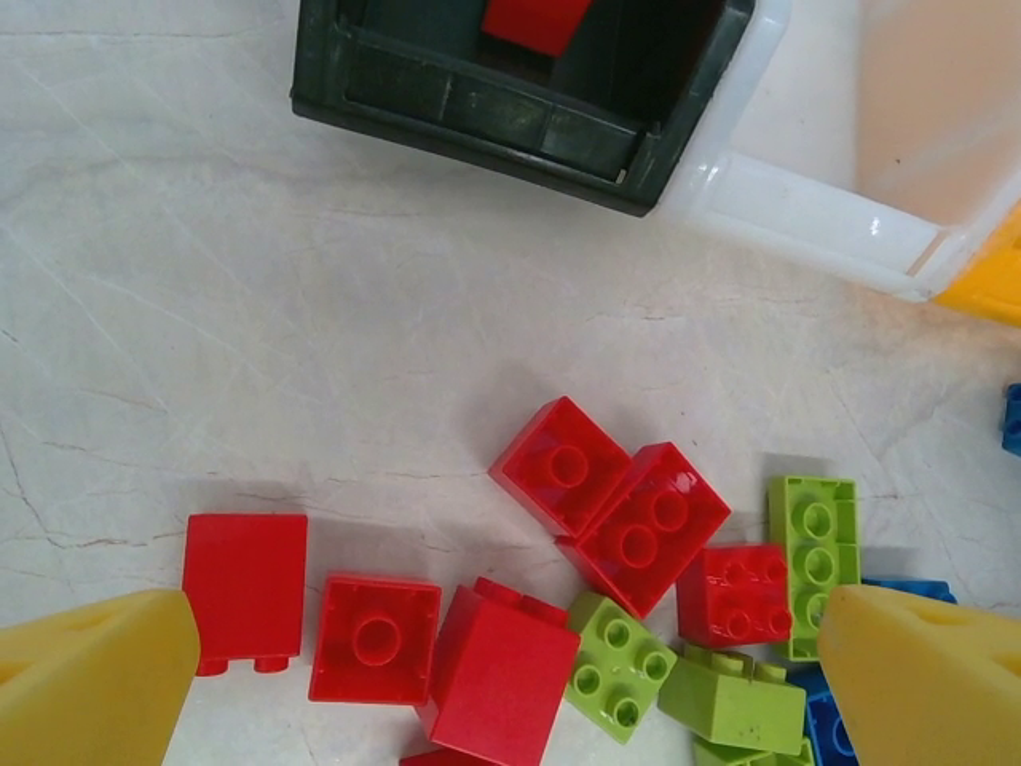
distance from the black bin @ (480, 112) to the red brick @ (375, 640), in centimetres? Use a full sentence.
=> The black bin and the red brick are 15.7 cm apart.
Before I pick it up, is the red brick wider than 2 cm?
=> Yes.
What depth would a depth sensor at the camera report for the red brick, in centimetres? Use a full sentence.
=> The photo places the red brick at a depth of 17.2 cm.
